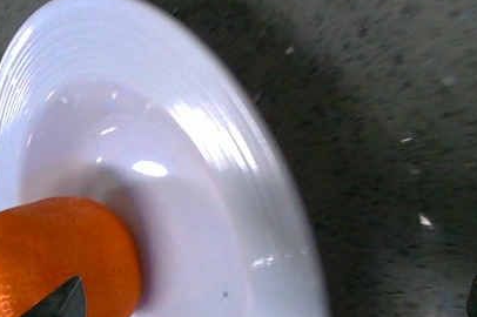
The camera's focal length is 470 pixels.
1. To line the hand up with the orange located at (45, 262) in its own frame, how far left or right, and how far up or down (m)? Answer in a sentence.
The alignment correction needed for the orange located at (45, 262) in gripper coordinates is 0.079m to the left and 0.047m down.
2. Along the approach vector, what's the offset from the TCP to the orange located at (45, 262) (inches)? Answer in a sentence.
The along-axis distance from the fingertips to the orange located at (45, 262) works out to 2.6in.
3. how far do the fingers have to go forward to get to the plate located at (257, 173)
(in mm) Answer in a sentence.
The axial distance from the jaws to the plate located at (257, 173) is 38mm.
